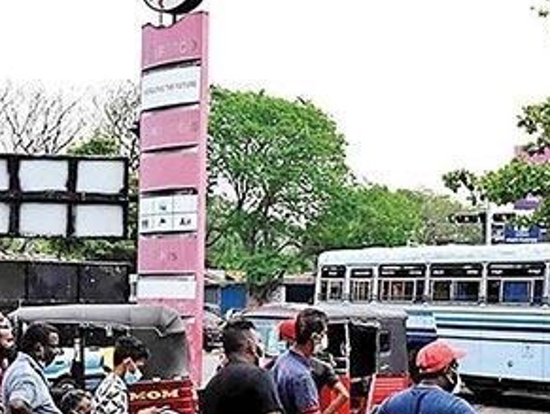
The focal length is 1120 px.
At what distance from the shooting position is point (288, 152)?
2082 inches

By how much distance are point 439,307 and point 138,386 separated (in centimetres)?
1239

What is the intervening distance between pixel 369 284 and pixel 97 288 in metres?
9.10

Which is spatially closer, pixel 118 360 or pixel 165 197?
pixel 118 360

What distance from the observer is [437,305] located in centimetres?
2496

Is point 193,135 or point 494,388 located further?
point 494,388

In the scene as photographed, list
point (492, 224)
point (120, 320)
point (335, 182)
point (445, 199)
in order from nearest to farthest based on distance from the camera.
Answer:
point (120, 320) → point (492, 224) → point (335, 182) → point (445, 199)

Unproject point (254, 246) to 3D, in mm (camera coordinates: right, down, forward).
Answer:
(-1008, 1910, 54152)

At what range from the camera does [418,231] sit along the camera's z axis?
60.6 m

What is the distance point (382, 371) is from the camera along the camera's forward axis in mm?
16325

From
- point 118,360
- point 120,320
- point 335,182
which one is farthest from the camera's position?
point 335,182

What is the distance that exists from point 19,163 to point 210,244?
35365 millimetres

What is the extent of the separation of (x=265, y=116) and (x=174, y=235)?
1455 inches

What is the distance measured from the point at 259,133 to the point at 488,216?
1748cm

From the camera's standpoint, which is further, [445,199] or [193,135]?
[445,199]

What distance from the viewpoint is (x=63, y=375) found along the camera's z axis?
14.2 metres

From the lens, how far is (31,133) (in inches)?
2019

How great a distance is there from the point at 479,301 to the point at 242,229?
1186 inches

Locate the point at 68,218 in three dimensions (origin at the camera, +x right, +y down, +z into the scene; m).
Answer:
(-3.62, 0.19, 19.50)

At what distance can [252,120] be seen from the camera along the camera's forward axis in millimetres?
52514

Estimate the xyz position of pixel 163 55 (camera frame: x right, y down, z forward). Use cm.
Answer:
(-161, -218, 1629)

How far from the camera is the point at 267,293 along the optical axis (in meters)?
56.3

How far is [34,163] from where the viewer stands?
1960cm
